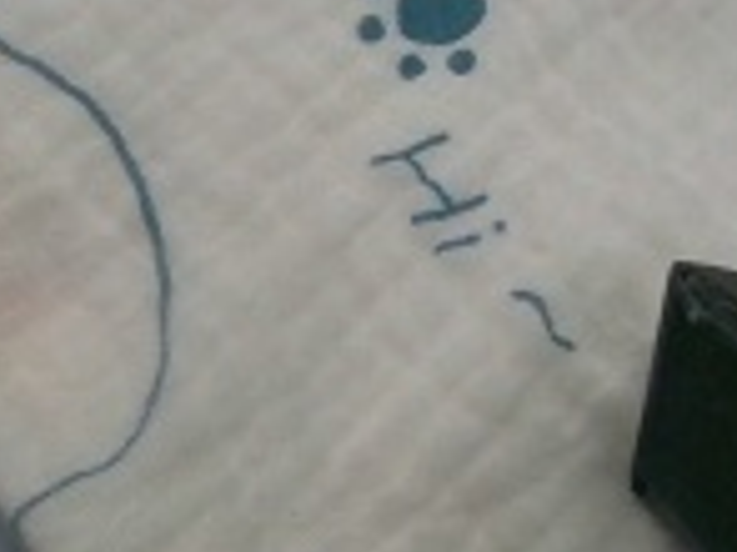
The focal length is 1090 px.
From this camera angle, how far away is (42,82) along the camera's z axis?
108 millimetres

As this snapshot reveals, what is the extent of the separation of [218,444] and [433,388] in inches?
0.82

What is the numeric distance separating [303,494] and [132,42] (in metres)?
0.05

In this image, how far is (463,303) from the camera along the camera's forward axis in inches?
4.17

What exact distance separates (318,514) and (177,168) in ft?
0.12

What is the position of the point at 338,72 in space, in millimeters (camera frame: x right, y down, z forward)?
(-4, -21, 117)

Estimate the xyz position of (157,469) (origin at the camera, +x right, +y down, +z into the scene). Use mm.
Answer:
(-18, 16, 90)

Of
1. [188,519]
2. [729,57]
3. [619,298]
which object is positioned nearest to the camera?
[188,519]

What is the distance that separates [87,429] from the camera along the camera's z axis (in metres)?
0.09

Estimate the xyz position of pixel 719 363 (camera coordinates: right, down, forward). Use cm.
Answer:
(2.7, 0.7, 9.1)

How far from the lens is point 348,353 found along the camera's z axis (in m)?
0.10

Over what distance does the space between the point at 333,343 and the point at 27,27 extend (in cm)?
4.7

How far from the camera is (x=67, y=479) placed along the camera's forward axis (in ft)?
0.32

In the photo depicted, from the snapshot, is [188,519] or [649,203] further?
[649,203]

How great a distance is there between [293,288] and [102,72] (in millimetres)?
31

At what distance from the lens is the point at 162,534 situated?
88 mm

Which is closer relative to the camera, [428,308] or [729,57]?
[428,308]

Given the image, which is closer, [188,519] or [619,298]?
[188,519]

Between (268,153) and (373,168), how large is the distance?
11 mm

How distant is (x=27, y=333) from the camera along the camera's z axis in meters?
0.10

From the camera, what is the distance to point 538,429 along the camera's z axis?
10.2 centimetres

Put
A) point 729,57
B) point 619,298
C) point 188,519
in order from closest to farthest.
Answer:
point 188,519, point 619,298, point 729,57

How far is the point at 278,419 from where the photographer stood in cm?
9.6
